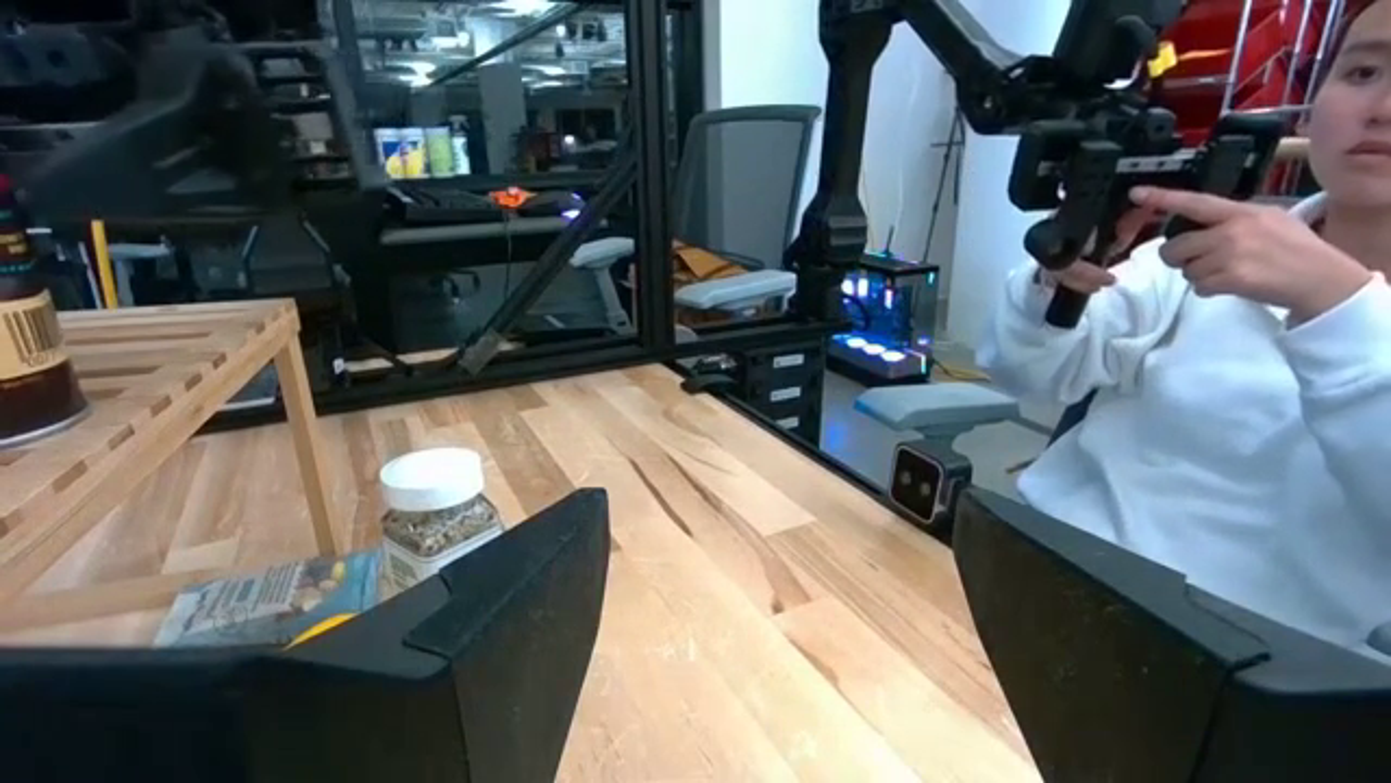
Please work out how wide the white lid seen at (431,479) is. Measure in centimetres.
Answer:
4.3cm.
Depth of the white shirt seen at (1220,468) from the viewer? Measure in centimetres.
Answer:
50.7cm.
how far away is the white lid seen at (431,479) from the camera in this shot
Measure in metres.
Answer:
0.317m.
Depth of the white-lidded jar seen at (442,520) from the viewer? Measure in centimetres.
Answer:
31.6cm.
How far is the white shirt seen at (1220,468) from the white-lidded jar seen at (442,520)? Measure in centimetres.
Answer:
53.0cm.
